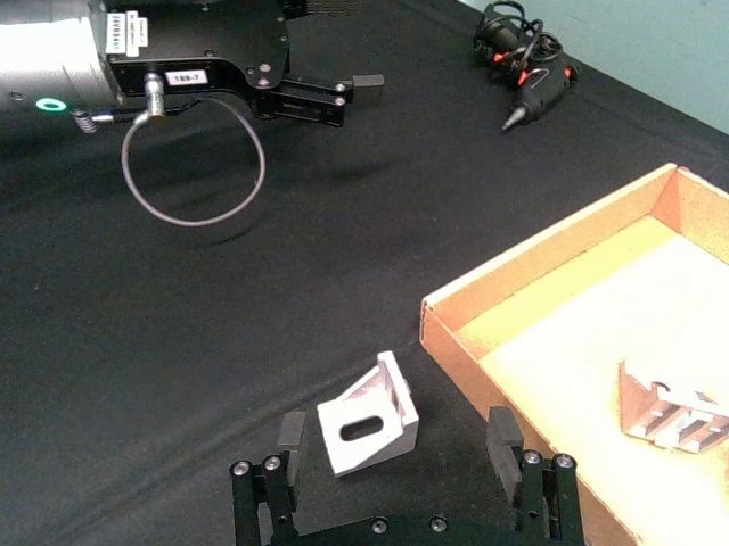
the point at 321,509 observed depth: 20.1 cm.
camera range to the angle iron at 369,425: 22.3 cm.
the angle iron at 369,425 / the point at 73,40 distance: 24.4 cm.
